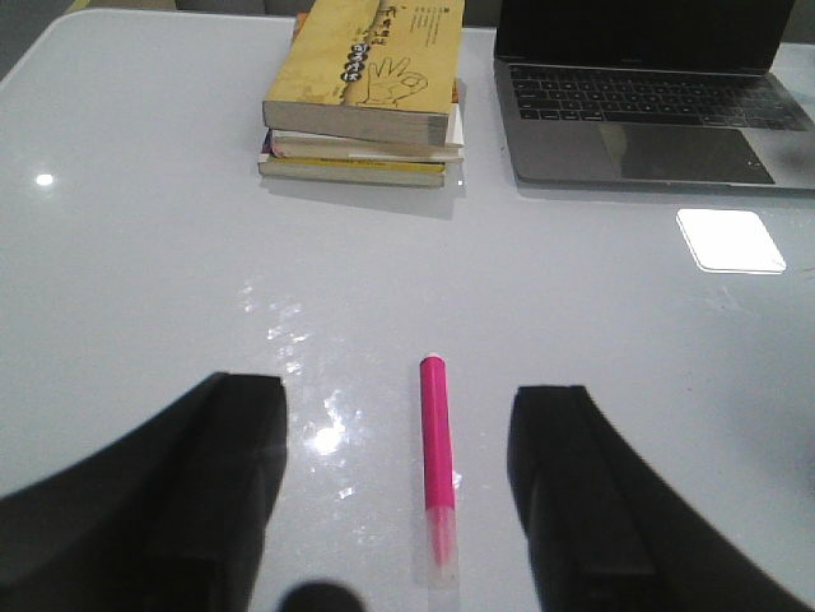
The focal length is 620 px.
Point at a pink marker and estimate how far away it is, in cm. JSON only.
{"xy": [439, 496], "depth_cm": 32.0}
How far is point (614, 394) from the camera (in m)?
0.385
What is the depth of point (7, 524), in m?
0.066
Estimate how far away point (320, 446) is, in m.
0.350
